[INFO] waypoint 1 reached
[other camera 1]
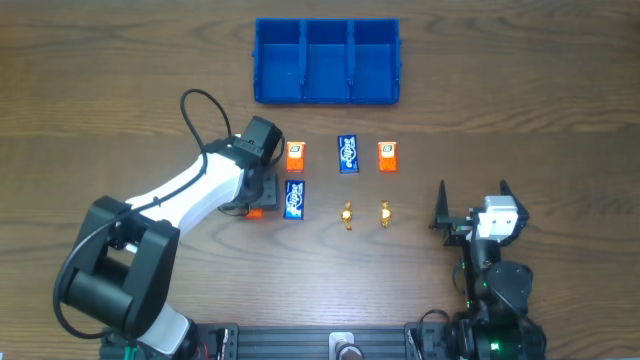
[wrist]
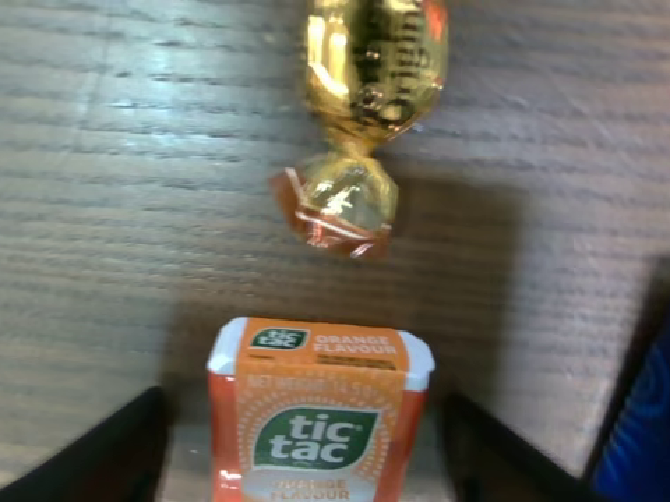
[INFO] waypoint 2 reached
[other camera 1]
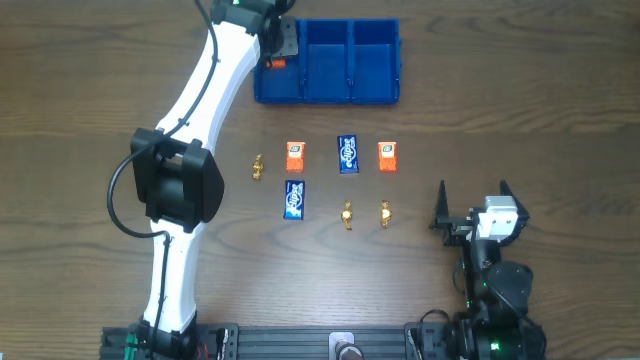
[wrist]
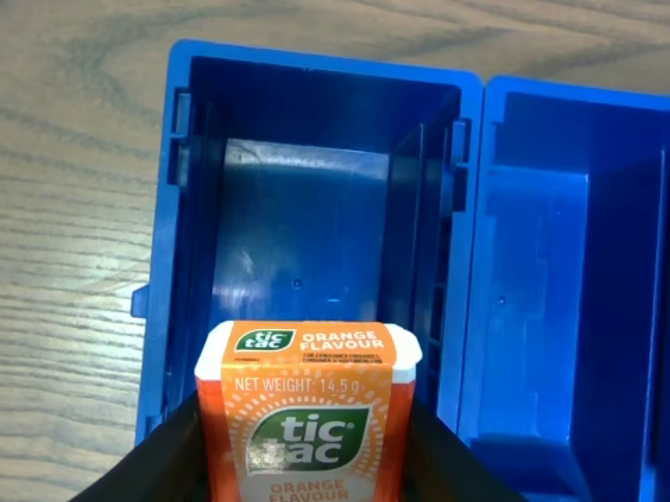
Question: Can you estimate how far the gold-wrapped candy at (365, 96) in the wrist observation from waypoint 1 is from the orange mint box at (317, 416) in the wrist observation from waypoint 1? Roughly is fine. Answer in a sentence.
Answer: I'd say 5cm.

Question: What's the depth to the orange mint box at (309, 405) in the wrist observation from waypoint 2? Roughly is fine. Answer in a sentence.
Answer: It's roughly 7cm from the lens.

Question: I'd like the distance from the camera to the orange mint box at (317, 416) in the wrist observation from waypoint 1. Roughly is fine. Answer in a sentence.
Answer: It's 8cm away.

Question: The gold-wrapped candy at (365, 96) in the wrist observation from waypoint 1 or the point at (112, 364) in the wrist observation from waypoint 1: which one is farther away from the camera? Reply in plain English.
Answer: Looks like the point at (112, 364) in the wrist observation from waypoint 1.

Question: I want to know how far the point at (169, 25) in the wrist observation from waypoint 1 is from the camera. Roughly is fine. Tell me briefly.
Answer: Around 7cm.

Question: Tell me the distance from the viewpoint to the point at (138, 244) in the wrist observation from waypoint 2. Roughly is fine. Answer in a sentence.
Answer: I'd estimate 21cm.

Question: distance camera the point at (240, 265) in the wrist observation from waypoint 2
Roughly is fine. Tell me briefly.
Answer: Looks like 22cm.

